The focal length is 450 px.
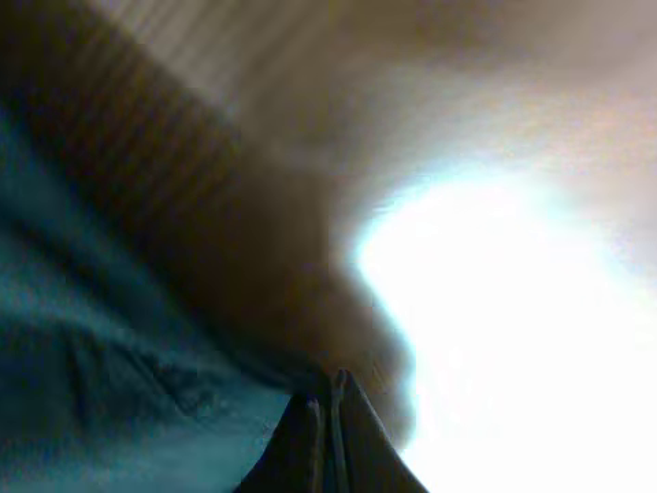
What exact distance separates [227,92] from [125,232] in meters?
0.045

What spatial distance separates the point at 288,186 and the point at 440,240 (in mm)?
36

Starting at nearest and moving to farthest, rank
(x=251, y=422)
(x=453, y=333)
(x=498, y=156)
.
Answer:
1. (x=498, y=156)
2. (x=453, y=333)
3. (x=251, y=422)

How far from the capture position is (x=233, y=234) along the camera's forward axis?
0.106m

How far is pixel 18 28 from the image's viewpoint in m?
0.089

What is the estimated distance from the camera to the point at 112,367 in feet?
0.413

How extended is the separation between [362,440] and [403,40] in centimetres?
7.0

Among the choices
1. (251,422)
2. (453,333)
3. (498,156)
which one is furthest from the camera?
(251,422)

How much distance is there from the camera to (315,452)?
0.218 feet

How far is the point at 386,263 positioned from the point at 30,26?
90 mm

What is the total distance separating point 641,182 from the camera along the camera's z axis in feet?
0.294

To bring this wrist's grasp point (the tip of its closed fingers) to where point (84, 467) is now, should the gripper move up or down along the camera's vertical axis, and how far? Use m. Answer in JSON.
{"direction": "down", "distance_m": 0.040}

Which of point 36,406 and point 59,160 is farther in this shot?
point 36,406

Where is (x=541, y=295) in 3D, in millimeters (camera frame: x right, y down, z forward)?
(50, 11, 105)

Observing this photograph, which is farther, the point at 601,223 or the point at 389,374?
the point at 389,374

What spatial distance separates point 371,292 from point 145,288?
5.9 centimetres

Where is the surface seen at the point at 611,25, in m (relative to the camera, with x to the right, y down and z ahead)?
(0.050, -0.039, 0.078)

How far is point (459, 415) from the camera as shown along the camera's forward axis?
126mm

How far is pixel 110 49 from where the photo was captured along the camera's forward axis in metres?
0.089

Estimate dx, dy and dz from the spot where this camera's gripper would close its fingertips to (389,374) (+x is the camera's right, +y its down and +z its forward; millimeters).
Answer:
(18, 0, 26)

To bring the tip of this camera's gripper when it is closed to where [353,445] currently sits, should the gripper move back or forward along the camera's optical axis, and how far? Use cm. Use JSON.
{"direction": "back", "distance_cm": 3.0}

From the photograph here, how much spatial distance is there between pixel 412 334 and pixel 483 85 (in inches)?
2.42

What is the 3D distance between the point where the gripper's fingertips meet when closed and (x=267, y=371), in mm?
35

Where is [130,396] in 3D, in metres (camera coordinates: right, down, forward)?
(-0.059, 0.044, 0.131)

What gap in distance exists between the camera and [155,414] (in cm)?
13.4

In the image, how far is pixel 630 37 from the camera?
0.078 meters

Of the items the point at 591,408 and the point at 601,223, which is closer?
the point at 601,223
